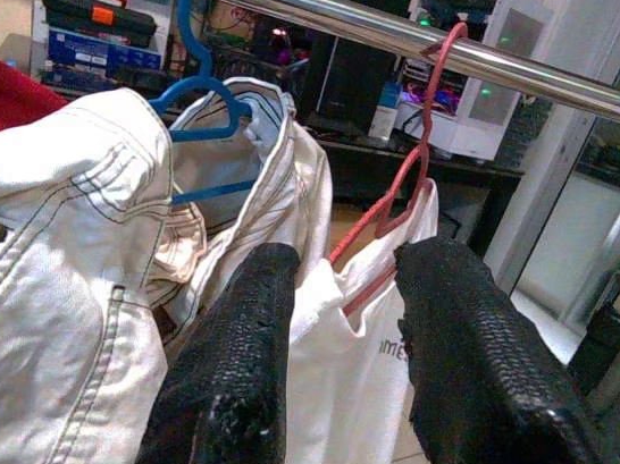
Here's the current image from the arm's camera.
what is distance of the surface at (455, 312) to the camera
The depth is 7.3 centimeters.
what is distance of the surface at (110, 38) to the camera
The depth is 111.1 centimeters.
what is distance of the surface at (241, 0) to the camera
The depth is 26.3 centimeters.
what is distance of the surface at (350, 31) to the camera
The depth is 27.4 centimeters.
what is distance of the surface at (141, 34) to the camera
The depth is 116.2 centimeters.
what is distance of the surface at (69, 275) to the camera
The depth is 20.9 centimeters.
